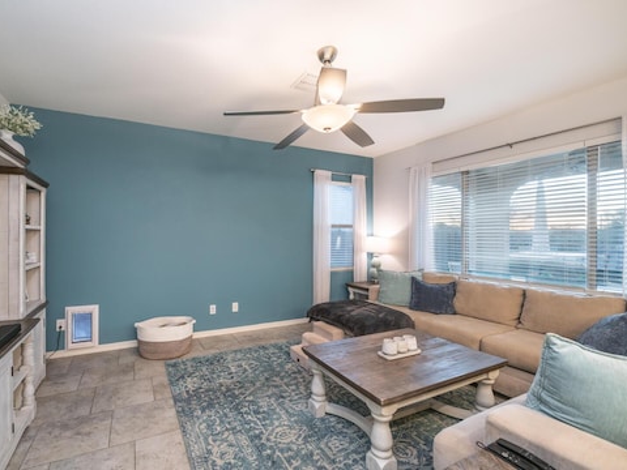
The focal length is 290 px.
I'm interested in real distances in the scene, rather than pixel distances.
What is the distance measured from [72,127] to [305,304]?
361 cm

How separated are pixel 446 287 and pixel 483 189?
50.8 inches

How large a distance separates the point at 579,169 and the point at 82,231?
16.5 feet

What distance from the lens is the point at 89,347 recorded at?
2.90m

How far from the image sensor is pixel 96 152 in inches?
117

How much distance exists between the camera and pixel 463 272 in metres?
3.98

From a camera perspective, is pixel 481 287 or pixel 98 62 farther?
pixel 481 287

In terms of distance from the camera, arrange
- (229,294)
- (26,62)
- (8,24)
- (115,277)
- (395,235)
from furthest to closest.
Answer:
(395,235), (229,294), (115,277), (26,62), (8,24)

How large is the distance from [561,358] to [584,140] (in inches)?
107

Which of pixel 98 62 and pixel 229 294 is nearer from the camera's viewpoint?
pixel 98 62

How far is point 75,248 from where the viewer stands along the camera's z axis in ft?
9.43

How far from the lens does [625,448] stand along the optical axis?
3.52 ft

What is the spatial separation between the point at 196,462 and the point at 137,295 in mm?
2197

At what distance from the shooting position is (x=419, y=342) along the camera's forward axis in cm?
240

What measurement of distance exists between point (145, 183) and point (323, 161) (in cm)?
255

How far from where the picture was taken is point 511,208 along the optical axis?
3543mm

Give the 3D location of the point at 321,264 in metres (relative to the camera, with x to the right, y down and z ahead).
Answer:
(0.09, 0.44, 4.44)

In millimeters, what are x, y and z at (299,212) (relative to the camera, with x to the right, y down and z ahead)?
(-240, -335, 4352)

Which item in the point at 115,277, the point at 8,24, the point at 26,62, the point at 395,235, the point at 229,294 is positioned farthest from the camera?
the point at 395,235

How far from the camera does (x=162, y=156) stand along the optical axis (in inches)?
131

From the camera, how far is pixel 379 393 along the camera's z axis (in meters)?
1.60

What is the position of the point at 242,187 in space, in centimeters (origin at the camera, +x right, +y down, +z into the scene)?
(-99, -64, 388)

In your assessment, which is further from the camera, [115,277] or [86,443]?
[115,277]
